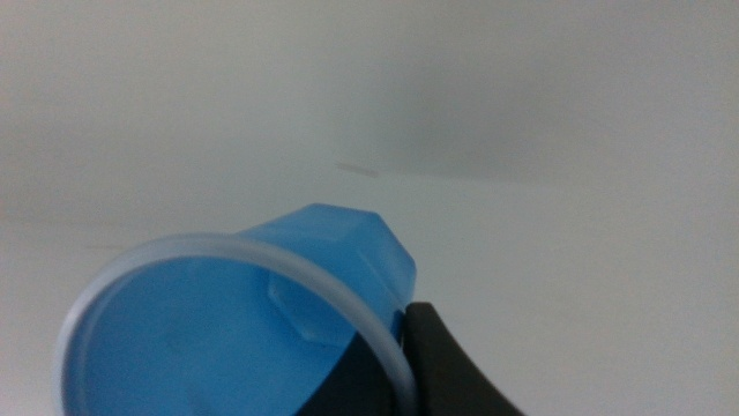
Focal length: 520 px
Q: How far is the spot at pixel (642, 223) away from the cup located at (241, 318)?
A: 0.152 m
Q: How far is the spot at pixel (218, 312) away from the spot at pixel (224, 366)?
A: 0.016 m
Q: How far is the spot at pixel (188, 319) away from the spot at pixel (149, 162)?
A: 0.083 m
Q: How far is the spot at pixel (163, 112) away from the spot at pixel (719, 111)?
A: 0.210 m
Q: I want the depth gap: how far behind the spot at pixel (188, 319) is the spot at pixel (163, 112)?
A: 0.050 m
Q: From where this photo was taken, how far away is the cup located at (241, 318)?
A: 0.166 m
